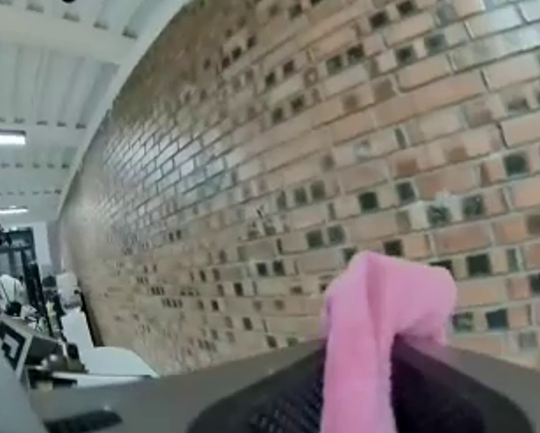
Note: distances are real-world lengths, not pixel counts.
What's the spatial distance between the point at (465,199) and the point at (176,18)? Roughly is fine. Answer in a sentence.
The estimated distance from the point at (176,18) to the point at (465,199) is 150 cm.
What's the spatial distance between the point at (259,333) and the point at (248,203)? Roughly is fine. Answer in a sentence.
The estimated distance from the point at (248,203) to the point at (259,333) is 43 cm.
What's the spatial distance between the point at (155,152) and the point at (489,201)? Roughly is fine. Answer in a sentence.
The estimated distance from the point at (489,201) to the point at (155,152) is 136 cm.
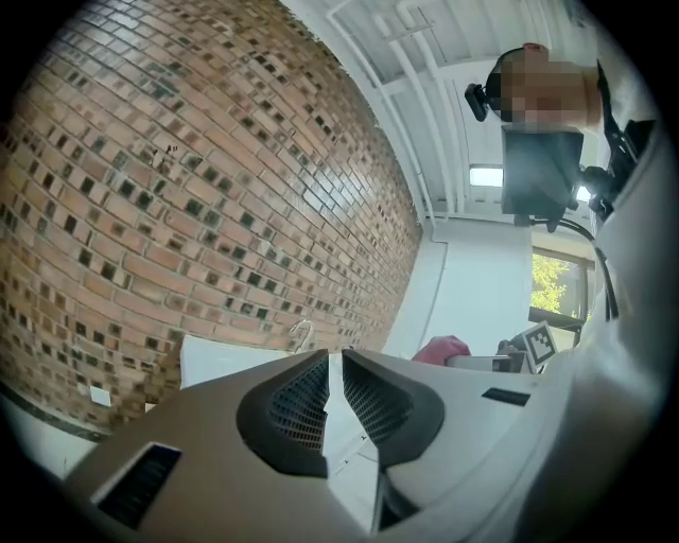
What's the spatial distance between the point at (365,400) and the point at (464,258)? Roughly is fine. Answer in a sentence.
The estimated distance from the point at (464,258) to the point at (365,400) is 224 cm.
What's the spatial distance between the point at (210,172) and the point at (418,198)? Roughly is fine. Answer in a sentence.
The estimated distance from the point at (418,198) to the point at (210,172) is 201 cm.
What's the spatial distance between the point at (460,347) and the point at (368,338)? Roughly is fine. Answer in a sentence.
The estimated distance from the point at (368,338) to the point at (460,347) is 134 cm.
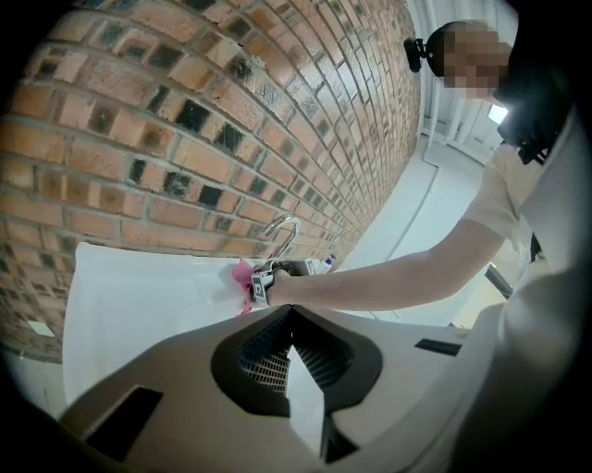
What's the spatial distance between the point at (357,233) and the point at (326,255)? Roughly is fine. Answer in a sentence.
The estimated distance from the point at (326,255) to the point at (357,233) is 50 cm.
What's the spatial distance between the point at (350,178) and the point at (343,248)? Roughly is fine. Answer in a sentence.
The estimated distance from the point at (343,248) to the point at (350,178) is 82 cm.
What's the spatial distance between the point at (174,314) and the point at (336,132)? Roughly is fine. Answer in a sentence.
The estimated distance from the point at (336,132) to the point at (174,314) is 65 cm.
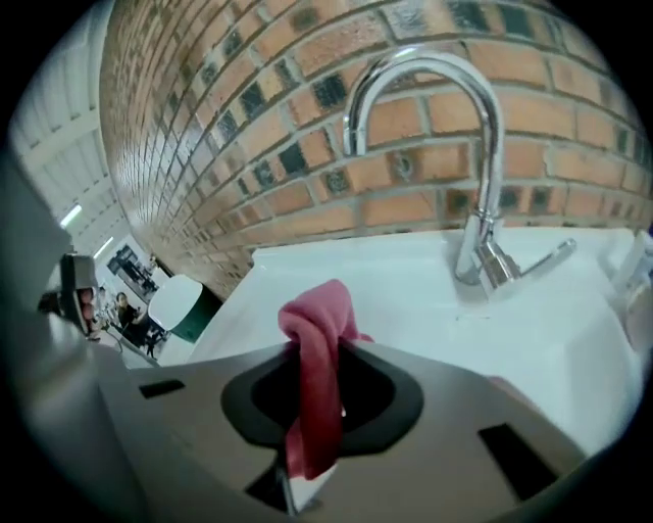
What's the spatial distance between the point at (214,205) and the point at (229,209)? Roughly is fine. Answer in a sentence.
The estimated distance from the point at (229,209) to the point at (214,205) is 7 cm.
What's the spatial distance between the point at (241,177) and the point at (265,144)? Roughly is fine. Answer in a sentence.
The estimated distance from the point at (265,144) to the point at (241,177) is 10 cm.
What's the spatial distance between the point at (414,142) and the point at (323,237)? Roughly is fine. Answer in a sentence.
The estimated distance from the point at (323,237) to the point at (414,142) is 23 cm.
